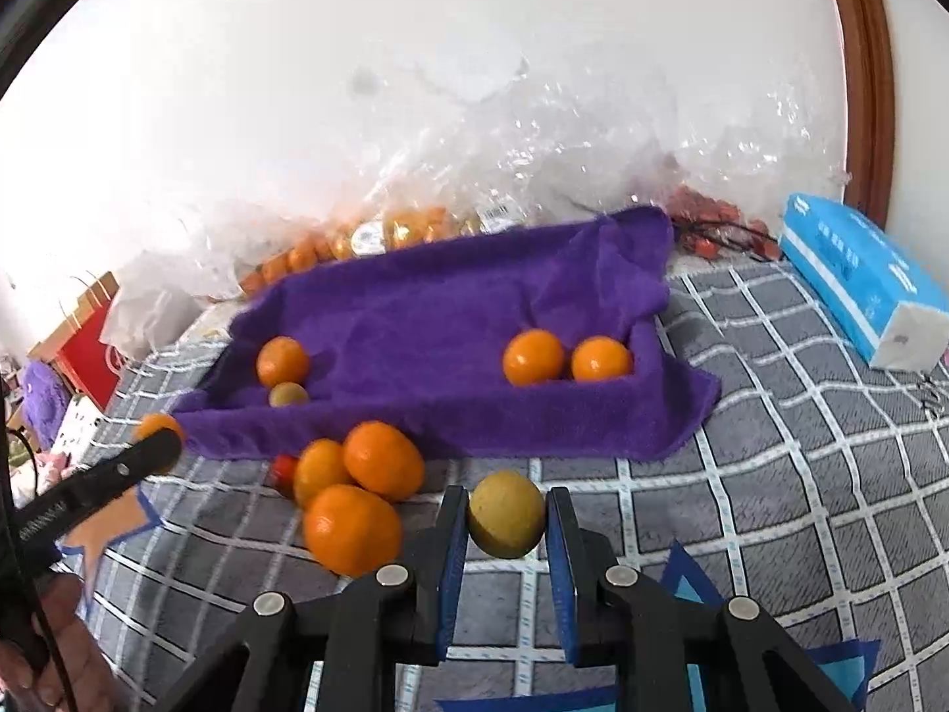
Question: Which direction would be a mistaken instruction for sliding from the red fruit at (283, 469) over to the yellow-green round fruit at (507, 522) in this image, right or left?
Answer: left

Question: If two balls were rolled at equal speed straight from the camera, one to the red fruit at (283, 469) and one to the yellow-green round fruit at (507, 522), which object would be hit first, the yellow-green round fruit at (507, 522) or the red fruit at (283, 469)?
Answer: the yellow-green round fruit

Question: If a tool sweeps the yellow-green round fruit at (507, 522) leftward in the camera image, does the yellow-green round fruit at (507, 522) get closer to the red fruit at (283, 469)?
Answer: yes

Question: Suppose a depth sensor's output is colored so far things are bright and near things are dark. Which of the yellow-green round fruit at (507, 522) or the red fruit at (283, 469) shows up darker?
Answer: the yellow-green round fruit

